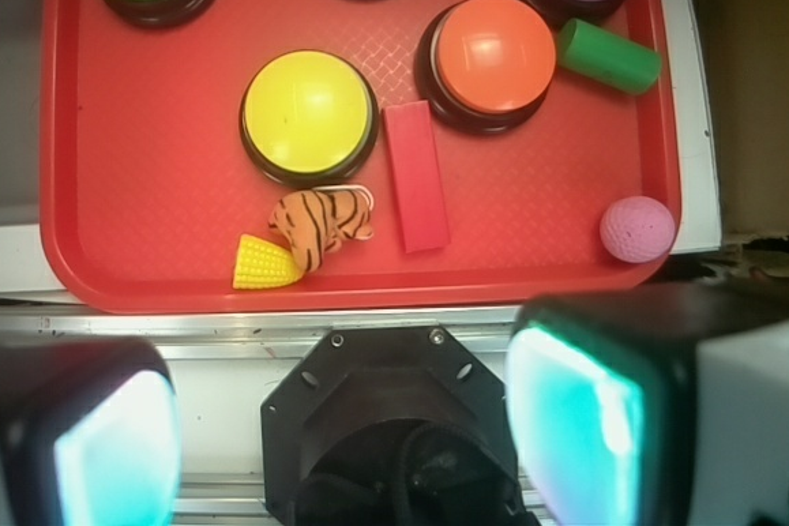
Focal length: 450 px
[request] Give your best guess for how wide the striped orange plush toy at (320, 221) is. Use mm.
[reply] approx. 37 millimetres
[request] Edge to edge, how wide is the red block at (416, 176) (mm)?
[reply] approx. 30 millimetres
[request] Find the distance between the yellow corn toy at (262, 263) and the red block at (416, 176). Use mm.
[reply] approx. 108 millimetres
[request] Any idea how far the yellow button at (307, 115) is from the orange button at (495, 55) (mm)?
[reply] approx. 116 millimetres
